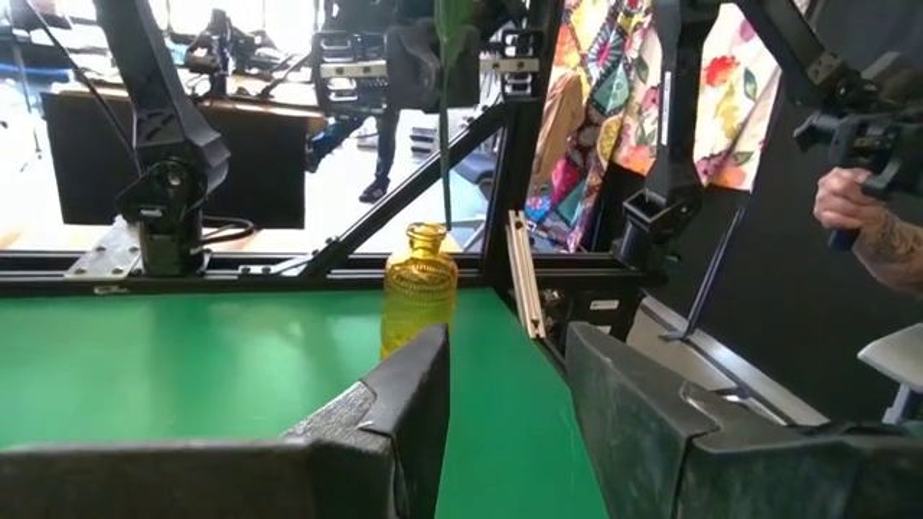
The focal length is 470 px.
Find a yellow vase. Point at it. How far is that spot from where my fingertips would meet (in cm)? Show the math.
Where the fingertips would meet: at (509, 345), depth ≈ 11.0 cm
Yellow vase: at (418, 289), depth ≈ 39.3 cm
Ahead = object depth − fingertip depth = 39.3 − 11.0 = 28.3 cm
Right of the fingertips ≈ -5.0 cm
Down from the fingertips ≈ 0.2 cm
Distance = √(ahead² + right² + down²) = √(28.3² + (-5.0)² + 0.2²) = 28.7 cm
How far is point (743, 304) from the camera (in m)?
2.039
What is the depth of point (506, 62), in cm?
37.3
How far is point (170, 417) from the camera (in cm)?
32.9
